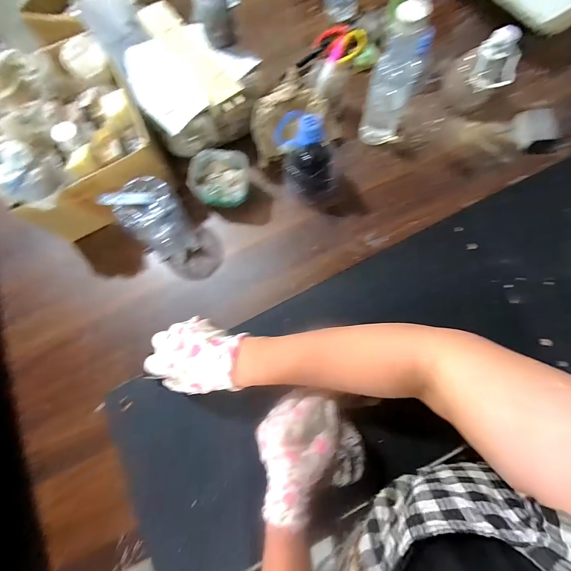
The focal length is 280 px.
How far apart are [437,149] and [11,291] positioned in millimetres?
838

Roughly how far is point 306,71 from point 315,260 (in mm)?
355

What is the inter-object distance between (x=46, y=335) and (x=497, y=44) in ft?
2.983

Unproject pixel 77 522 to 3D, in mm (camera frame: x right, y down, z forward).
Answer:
(-324, 370, 436)

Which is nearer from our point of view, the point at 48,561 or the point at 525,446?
the point at 525,446

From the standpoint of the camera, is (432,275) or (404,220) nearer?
(432,275)

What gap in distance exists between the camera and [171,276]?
52.8 cm

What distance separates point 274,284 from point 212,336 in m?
0.204

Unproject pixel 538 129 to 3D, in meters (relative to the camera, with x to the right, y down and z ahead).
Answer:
(0.468, -0.288, 0.518)

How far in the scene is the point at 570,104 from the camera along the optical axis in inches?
22.02

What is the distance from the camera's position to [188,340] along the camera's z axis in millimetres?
330

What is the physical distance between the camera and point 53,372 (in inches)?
19.23

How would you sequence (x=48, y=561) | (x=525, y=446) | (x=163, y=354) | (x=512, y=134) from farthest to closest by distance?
(x=512, y=134), (x=48, y=561), (x=163, y=354), (x=525, y=446)

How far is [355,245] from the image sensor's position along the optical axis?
51.6 cm

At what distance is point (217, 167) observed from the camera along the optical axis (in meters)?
0.536

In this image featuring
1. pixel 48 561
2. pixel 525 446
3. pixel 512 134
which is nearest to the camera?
pixel 525 446

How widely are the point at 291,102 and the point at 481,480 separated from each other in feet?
1.904

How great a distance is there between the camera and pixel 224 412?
401 millimetres

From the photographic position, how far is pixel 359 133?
569 millimetres

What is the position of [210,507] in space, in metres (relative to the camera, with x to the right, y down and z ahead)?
(-0.098, 0.288, 0.363)

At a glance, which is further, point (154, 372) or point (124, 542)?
point (124, 542)

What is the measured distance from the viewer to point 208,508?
362mm

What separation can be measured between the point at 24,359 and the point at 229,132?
551mm
